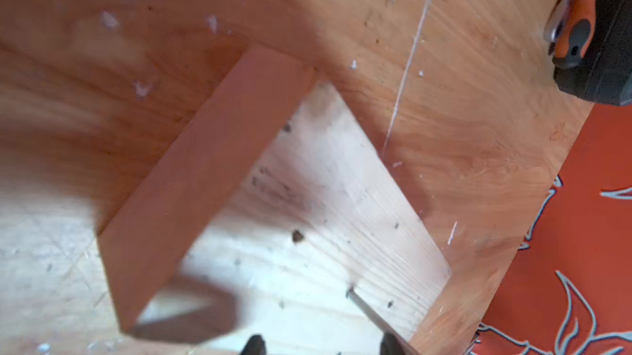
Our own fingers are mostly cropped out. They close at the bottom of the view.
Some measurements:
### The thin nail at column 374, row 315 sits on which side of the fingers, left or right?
right

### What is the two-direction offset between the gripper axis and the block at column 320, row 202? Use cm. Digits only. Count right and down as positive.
[-0.1, -3.3]

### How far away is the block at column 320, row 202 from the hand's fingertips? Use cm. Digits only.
4.2

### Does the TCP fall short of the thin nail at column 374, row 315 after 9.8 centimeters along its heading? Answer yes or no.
No

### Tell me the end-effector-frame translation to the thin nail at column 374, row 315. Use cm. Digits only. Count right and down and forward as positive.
[2.6, 4.3, 4.8]

